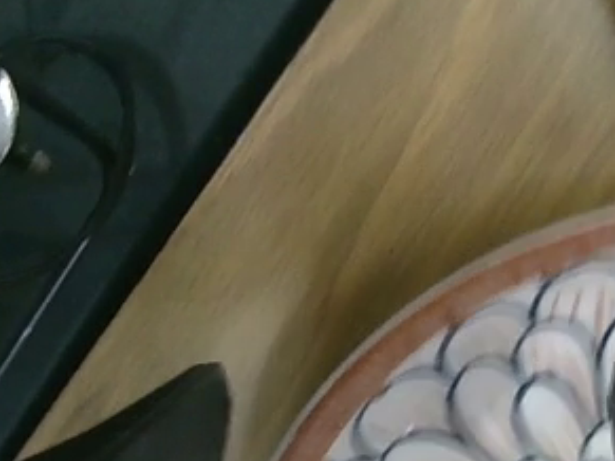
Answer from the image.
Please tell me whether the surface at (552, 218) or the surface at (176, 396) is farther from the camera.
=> The surface at (552, 218).
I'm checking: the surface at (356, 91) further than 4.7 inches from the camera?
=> Yes.
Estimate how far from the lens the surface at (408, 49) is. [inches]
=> Roughly 7.0 inches.
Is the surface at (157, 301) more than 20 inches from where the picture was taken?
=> No.
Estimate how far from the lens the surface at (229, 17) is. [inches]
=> Roughly 7.1 inches.
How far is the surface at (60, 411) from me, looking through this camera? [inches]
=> Roughly 8.0 inches.
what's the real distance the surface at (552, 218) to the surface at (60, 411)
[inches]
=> Roughly 4.8 inches.
